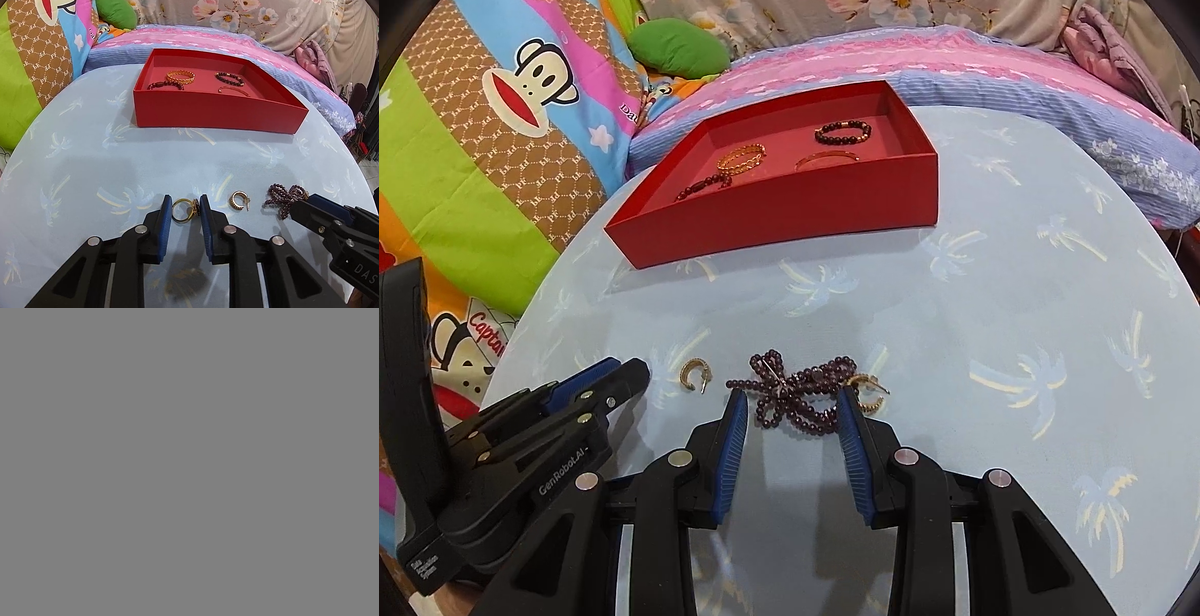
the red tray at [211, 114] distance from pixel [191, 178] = 0.079 m
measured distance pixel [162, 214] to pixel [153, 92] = 0.115 m
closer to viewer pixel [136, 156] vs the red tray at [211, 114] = Pixel [136, 156]
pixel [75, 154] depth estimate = 0.143 m
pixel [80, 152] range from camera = 0.146 m
